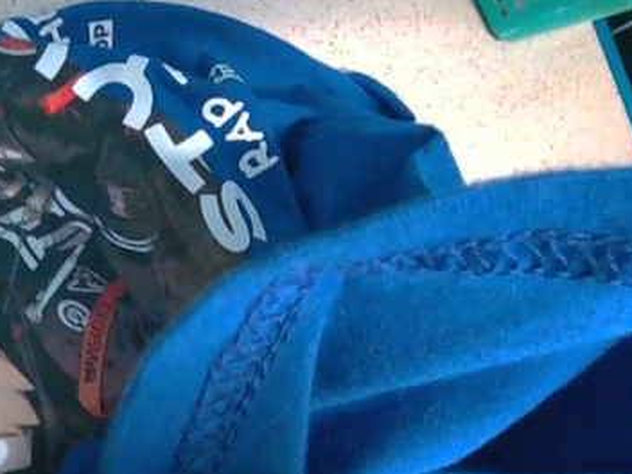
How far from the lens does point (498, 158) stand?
49.8 centimetres

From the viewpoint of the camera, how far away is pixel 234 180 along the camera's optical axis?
279mm

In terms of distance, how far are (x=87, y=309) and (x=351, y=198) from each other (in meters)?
0.126

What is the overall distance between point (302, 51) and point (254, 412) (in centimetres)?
31.4

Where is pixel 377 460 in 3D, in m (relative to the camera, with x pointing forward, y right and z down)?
(0.097, 0.009, 0.031)

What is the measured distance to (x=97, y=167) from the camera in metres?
0.254

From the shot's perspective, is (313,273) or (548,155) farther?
(548,155)

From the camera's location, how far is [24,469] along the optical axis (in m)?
0.183

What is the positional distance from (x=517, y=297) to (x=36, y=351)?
0.541 ft

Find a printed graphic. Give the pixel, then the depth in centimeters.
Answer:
(35, 268), 21.6 centimeters

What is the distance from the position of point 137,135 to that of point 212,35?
9.1cm

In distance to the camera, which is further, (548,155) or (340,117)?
(548,155)

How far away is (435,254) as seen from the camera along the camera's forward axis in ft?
0.251

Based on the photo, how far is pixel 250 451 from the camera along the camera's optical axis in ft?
0.250

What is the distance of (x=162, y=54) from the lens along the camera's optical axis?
0.306 m

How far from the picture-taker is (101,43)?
0.973 ft

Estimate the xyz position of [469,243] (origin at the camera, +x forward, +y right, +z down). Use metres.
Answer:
(0.076, 0.016, 0.001)

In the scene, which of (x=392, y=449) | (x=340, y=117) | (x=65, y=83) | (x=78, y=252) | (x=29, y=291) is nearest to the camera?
(x=392, y=449)
